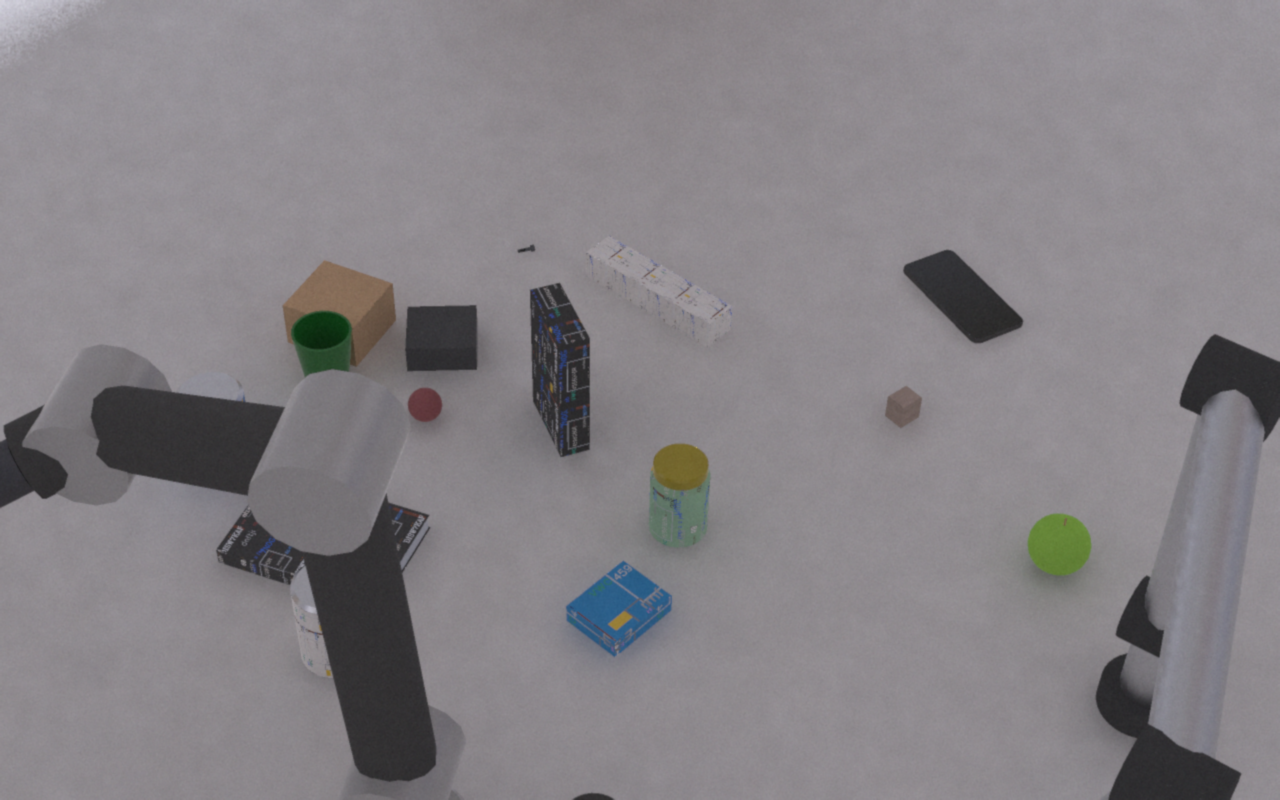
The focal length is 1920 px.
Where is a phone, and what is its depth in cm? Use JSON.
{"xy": [963, 296], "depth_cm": 238.1}
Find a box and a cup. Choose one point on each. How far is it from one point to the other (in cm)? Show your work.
Box: pixel (441, 338), depth ~ 226.6 cm
Cup: pixel (322, 341), depth ~ 225.2 cm
Difference in the image plane ~ 13.8 cm
Depth difference = 226.6 - 225.2 = 1.4 cm
Total distance = sqrt(difference in the image plane**2 + depth difference**2) = sqrt(13.8**2 + 1.4**2) = 13.9 cm
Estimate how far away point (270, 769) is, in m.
1.875
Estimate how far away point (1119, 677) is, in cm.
193.1
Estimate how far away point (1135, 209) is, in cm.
252.4
